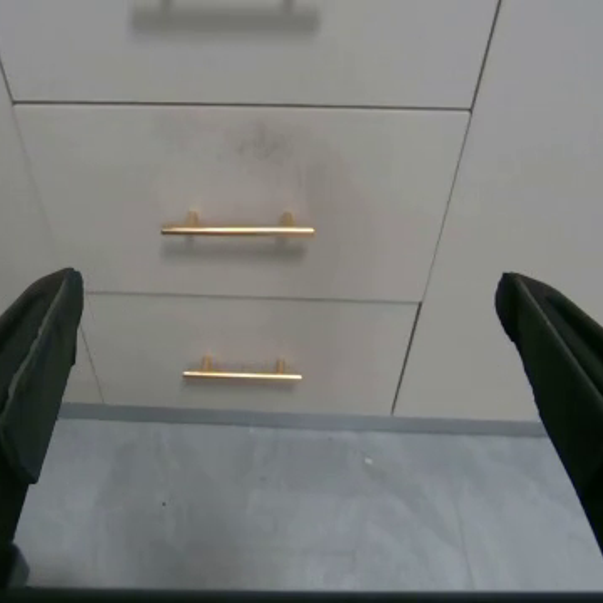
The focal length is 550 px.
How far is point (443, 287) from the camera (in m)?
0.56
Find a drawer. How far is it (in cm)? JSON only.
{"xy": [387, 52], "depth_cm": 41.3}
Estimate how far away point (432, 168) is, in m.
0.47
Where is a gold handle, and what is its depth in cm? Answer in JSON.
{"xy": [191, 228], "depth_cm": 51.7}
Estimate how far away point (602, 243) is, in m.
0.51
